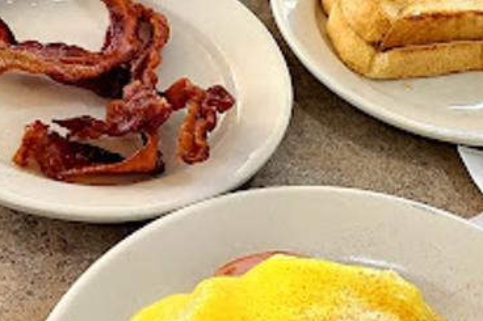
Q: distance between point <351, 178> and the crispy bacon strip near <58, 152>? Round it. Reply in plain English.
Just about 17 cm.
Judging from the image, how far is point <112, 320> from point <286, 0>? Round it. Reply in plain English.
Close to 30 cm.
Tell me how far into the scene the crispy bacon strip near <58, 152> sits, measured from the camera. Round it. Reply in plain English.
Close to 65 cm.
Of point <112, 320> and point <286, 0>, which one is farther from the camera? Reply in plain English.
Point <286, 0>, by depth.
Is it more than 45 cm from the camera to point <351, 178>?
Yes
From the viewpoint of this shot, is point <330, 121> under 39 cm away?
No
